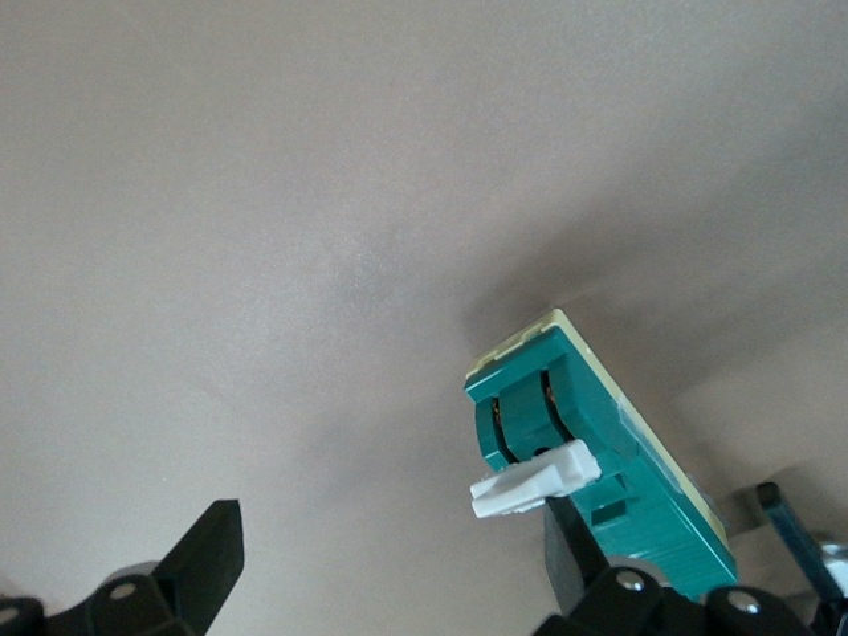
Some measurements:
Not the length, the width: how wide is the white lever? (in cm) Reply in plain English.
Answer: The white lever is roughly 1.3 centimeters across.
